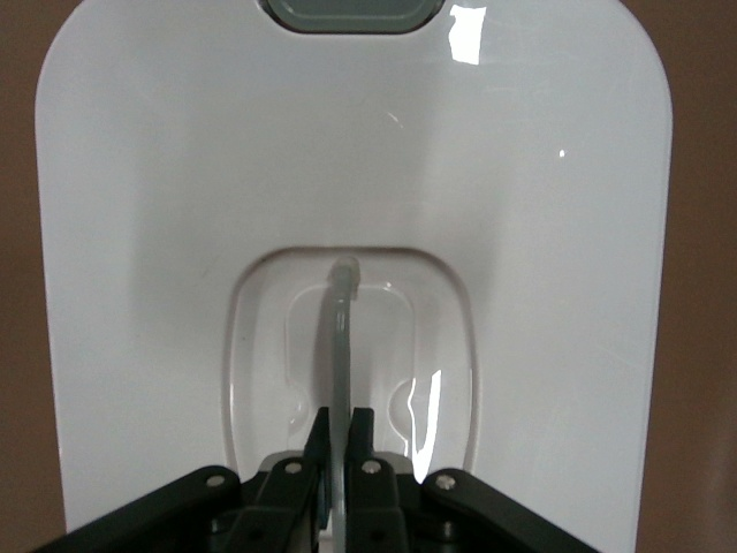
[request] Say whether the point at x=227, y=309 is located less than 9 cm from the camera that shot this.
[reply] No.
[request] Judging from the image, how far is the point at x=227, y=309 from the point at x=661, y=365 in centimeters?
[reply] 19.7 cm.
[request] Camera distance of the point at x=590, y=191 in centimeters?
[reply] 15.4 cm.
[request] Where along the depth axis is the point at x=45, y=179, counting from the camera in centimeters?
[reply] 15.8 cm.
